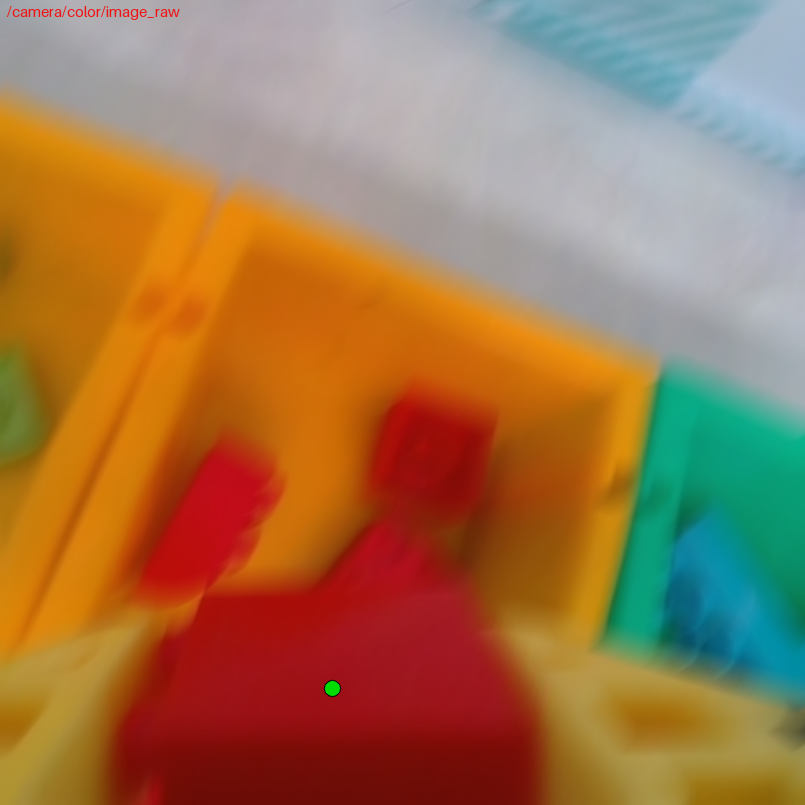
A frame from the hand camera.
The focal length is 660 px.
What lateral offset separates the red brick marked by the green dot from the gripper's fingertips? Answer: Right by 0.001m
